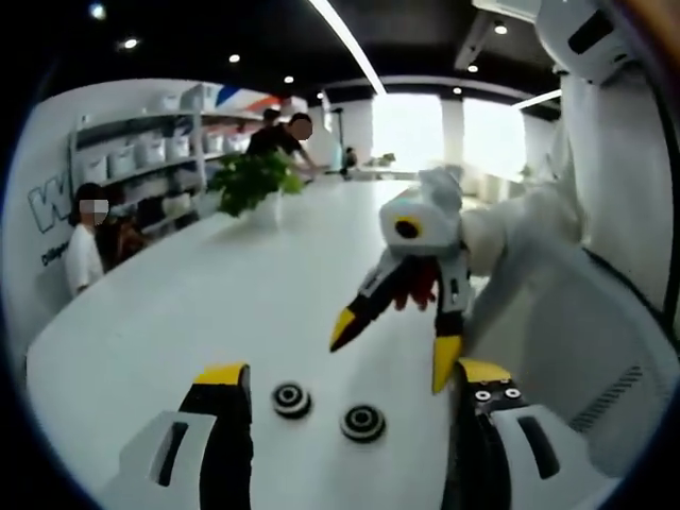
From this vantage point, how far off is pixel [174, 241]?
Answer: Estimated at 79 cm.
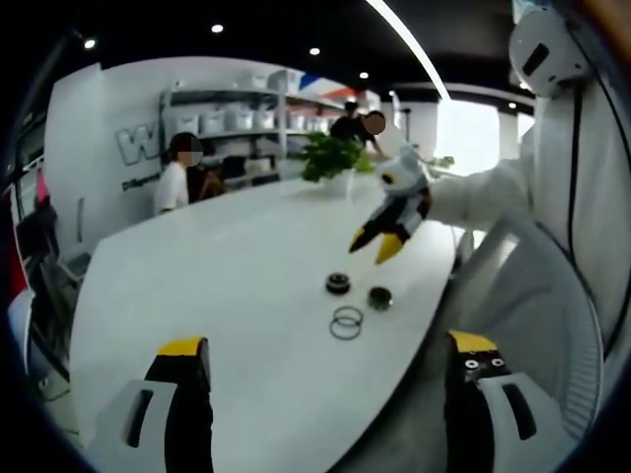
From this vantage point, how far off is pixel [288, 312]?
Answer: Estimated at 31 cm.
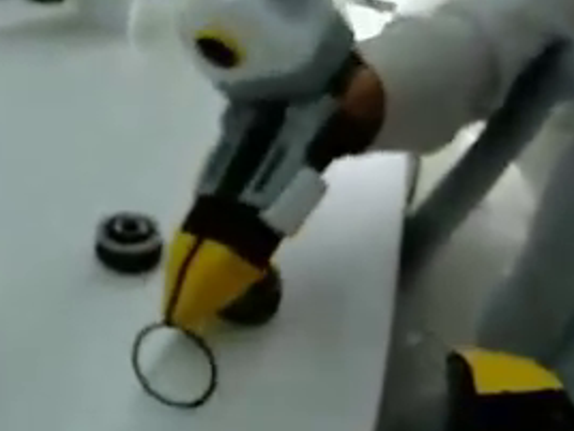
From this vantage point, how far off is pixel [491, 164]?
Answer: Estimated at 33 cm.
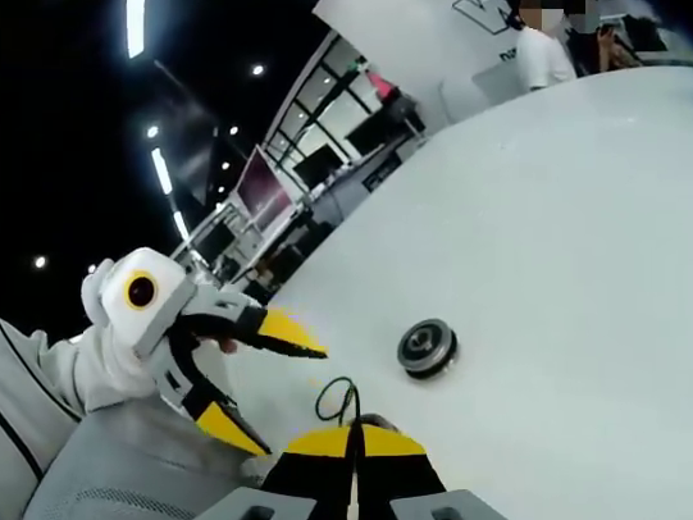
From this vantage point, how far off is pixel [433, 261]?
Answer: Estimated at 28 cm.
